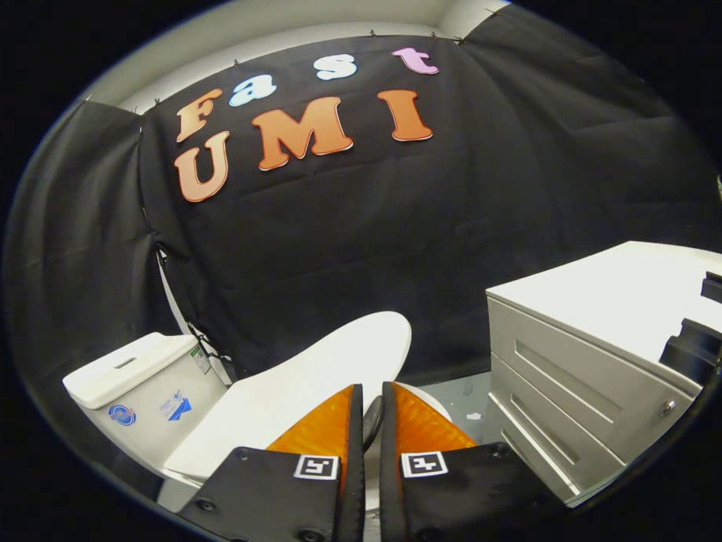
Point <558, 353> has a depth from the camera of 0.23 metres.
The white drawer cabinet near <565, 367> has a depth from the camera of 0.21 metres.
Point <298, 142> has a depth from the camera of 0.90 metres.
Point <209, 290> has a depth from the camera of 1.15 metres.
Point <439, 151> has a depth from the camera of 0.88 metres.
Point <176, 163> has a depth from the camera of 0.93 metres.
